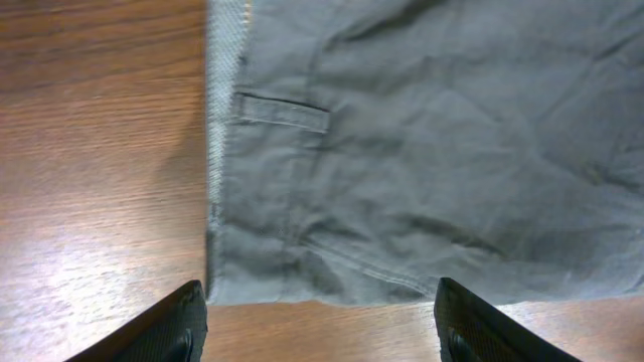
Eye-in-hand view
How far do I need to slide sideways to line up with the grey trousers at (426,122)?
Right 2.2 in.
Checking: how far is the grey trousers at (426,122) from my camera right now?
6.8 in.
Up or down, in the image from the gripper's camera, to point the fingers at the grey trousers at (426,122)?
Up.
